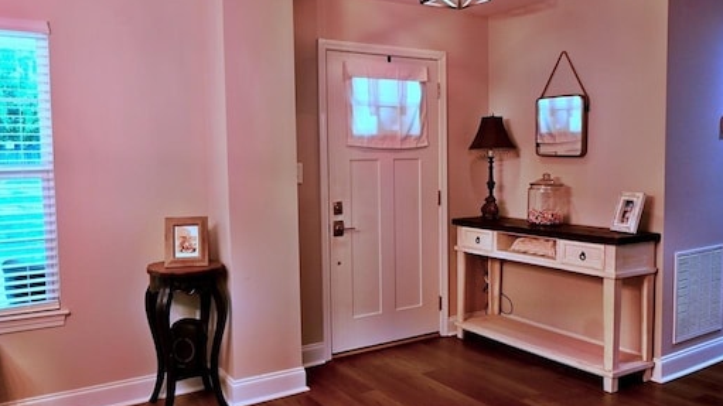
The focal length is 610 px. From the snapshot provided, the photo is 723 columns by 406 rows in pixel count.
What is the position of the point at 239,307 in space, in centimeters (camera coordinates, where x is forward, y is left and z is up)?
(333, 65, -56)

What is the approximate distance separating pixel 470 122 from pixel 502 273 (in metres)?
1.15

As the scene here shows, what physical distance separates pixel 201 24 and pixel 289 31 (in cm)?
50

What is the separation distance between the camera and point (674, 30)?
3349 millimetres

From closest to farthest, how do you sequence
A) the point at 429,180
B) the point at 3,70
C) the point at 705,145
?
1. the point at 3,70
2. the point at 705,145
3. the point at 429,180

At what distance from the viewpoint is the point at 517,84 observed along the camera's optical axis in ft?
14.1

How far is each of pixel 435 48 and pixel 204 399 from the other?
8.90 feet

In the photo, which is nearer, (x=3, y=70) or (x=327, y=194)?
(x=3, y=70)

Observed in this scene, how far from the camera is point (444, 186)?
4351 millimetres

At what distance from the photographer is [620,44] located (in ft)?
11.7

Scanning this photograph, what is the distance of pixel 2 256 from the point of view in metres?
3.08

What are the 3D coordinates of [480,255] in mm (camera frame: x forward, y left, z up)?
(4249, -839, -369)

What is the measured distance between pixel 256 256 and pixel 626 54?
8.07 ft

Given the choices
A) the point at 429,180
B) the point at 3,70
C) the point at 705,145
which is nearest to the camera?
the point at 3,70

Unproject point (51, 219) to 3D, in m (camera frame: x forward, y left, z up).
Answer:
(3.16, 1.56, -0.08)

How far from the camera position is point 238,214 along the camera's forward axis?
129 inches

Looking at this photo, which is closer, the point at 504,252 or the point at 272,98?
the point at 272,98

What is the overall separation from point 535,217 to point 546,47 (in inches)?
45.8

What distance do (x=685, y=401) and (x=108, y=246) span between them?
3188mm

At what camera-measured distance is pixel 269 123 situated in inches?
131

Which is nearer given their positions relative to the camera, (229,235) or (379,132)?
(229,235)

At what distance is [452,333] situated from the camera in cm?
447

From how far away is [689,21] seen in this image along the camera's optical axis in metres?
3.43
